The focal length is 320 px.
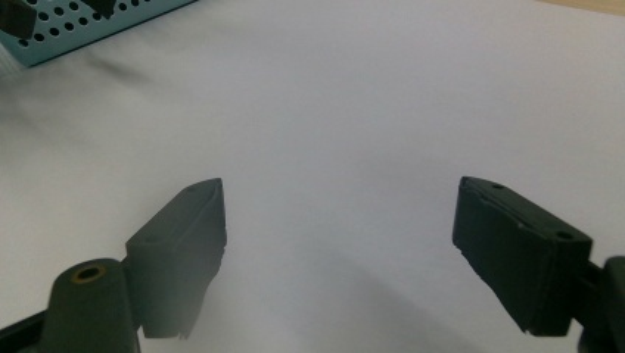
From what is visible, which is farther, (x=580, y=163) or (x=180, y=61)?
(x=180, y=61)

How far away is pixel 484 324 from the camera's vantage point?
13.0 centimetres

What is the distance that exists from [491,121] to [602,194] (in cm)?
7.1

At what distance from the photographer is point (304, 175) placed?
0.194 metres

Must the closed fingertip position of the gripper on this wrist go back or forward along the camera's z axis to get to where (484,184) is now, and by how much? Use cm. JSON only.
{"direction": "back", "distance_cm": 2.3}

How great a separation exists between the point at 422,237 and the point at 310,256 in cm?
5.6

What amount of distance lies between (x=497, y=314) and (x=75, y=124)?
1.031 feet

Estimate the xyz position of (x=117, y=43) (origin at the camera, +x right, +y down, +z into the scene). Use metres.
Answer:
(-0.218, -0.149, 0.355)

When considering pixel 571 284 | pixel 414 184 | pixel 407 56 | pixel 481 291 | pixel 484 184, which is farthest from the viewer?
pixel 407 56

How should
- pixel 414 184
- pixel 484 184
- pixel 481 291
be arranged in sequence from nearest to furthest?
pixel 484 184 → pixel 481 291 → pixel 414 184

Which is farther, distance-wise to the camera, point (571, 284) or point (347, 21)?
point (347, 21)

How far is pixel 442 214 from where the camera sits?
6.53 inches

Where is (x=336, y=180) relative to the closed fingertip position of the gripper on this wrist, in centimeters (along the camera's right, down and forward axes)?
(0.6, -0.4, 7.7)

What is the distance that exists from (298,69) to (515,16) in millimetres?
207

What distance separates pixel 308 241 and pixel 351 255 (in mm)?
23

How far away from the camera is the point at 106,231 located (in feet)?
0.602

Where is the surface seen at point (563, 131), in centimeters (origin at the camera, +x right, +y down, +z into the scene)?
(15.4, -2.7, 19.4)

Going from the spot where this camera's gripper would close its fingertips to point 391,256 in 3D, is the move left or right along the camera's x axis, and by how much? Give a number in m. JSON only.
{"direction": "right", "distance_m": 0.029}

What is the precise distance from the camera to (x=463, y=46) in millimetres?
270

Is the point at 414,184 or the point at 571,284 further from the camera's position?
the point at 414,184

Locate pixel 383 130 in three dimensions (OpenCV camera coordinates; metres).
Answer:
(0.048, -0.031, 0.213)

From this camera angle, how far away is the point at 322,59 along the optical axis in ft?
0.924

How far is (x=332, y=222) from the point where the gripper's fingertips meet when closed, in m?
0.061

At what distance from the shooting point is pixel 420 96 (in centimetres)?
23.2

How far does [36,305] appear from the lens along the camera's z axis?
0.158 meters

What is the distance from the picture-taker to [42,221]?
0.194 m

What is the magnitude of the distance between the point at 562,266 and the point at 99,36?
1.480 ft
